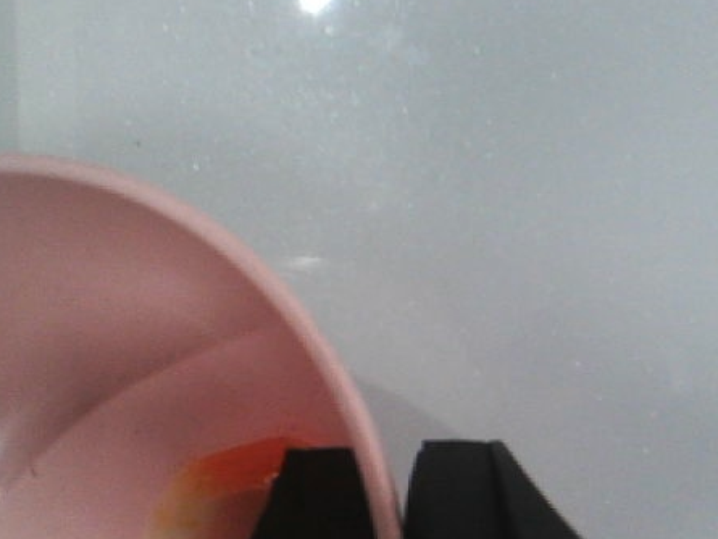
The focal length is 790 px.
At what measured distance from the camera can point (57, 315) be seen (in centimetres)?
15.3

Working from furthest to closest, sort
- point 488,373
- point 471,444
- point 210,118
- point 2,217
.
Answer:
point 210,118, point 488,373, point 2,217, point 471,444

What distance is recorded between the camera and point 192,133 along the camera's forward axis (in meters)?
0.185

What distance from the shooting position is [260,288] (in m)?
0.138

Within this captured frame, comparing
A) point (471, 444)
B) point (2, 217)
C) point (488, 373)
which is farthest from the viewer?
point (488, 373)

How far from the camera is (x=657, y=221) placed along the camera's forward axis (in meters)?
0.155

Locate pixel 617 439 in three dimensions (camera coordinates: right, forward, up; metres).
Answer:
(0.050, 0.152, -0.033)

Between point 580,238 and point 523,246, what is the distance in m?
0.011

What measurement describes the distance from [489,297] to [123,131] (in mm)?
95

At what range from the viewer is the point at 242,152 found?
181mm

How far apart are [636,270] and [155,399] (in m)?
0.098

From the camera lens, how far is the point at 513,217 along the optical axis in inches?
6.42

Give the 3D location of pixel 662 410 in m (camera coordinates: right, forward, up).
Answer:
(0.058, 0.150, -0.027)

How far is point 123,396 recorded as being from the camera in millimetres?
161

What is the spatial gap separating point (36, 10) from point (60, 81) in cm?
2.0

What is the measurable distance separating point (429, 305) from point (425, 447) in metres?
0.058

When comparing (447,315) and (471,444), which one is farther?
(447,315)

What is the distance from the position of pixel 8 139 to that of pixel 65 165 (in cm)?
8.2

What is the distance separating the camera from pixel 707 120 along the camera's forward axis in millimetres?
154

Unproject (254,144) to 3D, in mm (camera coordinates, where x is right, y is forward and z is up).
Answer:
(-24, 180, 28)

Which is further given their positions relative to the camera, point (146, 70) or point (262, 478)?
point (146, 70)

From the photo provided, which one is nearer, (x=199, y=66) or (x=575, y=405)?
(x=575, y=405)

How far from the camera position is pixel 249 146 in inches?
7.11
